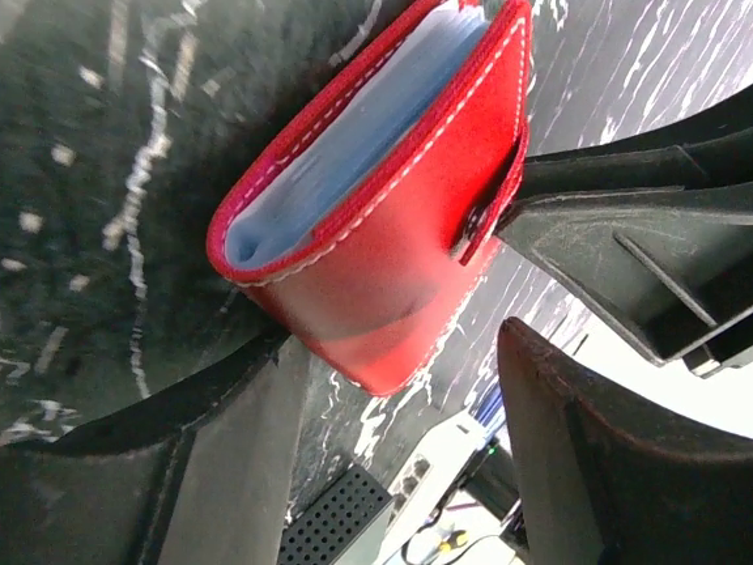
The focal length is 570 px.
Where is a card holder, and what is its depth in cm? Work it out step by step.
Pixel: (368, 289)
Endpoints: (287, 326), (530, 38)
Size in pixels = √((530 − 287)² + (326 − 38)²) = 377 px
True size ≈ 7.3 cm
Distance = focal length × true size ÷ size in pixels = 570 × 7.3 ÷ 377 = 11.0 cm
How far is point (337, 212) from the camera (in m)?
0.094
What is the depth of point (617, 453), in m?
0.063
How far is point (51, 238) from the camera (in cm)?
8.1
